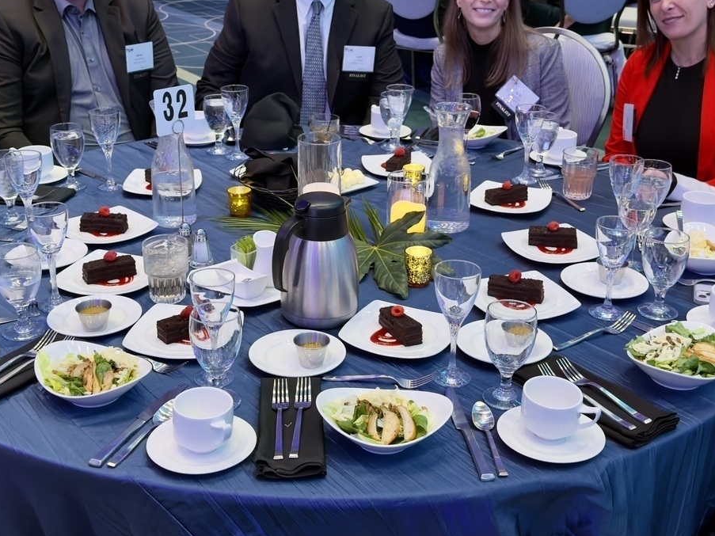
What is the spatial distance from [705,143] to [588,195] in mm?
786

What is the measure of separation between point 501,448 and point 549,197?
3.62ft

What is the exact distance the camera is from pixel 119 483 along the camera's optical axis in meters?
1.36

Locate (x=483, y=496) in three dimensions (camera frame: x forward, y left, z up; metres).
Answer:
(1.33, -0.18, -0.32)

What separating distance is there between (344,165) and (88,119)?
4.16 feet

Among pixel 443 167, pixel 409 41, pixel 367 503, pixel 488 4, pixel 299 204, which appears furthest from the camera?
pixel 409 41

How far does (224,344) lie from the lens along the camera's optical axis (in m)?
1.54

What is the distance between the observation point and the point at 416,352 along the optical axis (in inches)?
65.3

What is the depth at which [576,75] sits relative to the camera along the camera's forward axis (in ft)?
11.7

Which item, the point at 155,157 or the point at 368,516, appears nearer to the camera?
the point at 368,516

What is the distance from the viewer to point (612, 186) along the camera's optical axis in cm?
233

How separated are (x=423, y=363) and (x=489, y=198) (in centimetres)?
81

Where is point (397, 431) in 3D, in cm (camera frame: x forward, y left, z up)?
(143, -6, -25)

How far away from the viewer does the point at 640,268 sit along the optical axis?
2073 millimetres

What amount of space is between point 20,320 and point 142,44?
191 cm

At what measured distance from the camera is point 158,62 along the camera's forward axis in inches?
144

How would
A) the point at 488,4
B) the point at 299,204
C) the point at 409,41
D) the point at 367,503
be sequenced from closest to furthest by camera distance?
the point at 367,503 < the point at 299,204 < the point at 488,4 < the point at 409,41

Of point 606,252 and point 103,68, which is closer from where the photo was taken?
point 606,252

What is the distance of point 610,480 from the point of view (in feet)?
4.60

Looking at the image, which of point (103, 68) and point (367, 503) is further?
point (103, 68)

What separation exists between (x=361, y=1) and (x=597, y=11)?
2672 millimetres

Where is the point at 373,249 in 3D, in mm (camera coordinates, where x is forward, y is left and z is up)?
(2009, -34, 41)

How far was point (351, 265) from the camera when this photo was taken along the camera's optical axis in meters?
1.73
